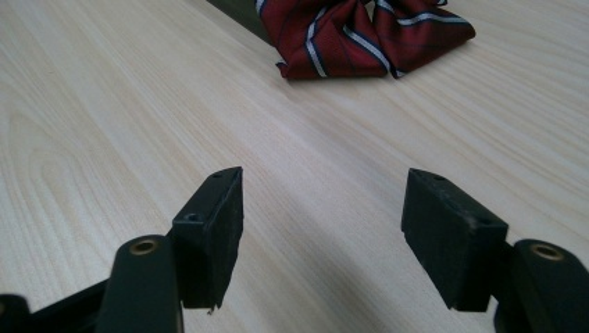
[request] How far is pixel 122,96 from me, looking through this camera? No need to be exact.
[reply] around 199 millimeters
[request] What is the Euclidean distance between pixel 218,235 and pixel 110,304? No need to be exact.
[reply] around 27 millimeters
[request] Estimate depth: pixel 110,304. No need to be exact.
[reply] around 50 millimeters
[request] Answer this for the image: pixel 289,121 closer to the camera than pixel 372,264? Yes or no?
[reply] no
[request] How far away from the viewer does pixel 218,235 sit? No need to be exact.
[reply] around 74 millimeters
[request] What's the range from the camera to pixel 54,39? No need to be exact.
[reply] around 230 millimeters
[request] In this picture, how far from the camera is pixel 74,86? No need to be exact.
[reply] around 205 millimeters
